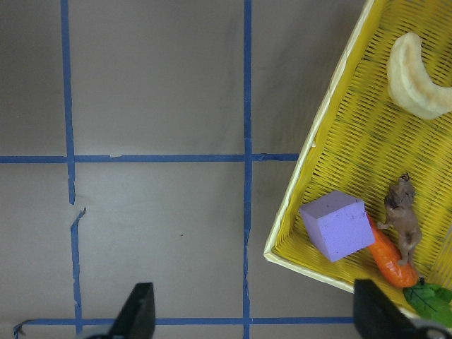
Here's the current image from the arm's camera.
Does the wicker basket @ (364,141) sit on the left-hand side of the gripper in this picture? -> No
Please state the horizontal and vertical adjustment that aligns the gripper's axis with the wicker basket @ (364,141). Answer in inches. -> Right: 6.7 inches; up: 2.6 inches
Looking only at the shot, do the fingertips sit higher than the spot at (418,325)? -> Yes
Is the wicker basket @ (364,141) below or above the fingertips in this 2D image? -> Above
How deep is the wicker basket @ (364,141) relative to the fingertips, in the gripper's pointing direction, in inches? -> 11.5 inches
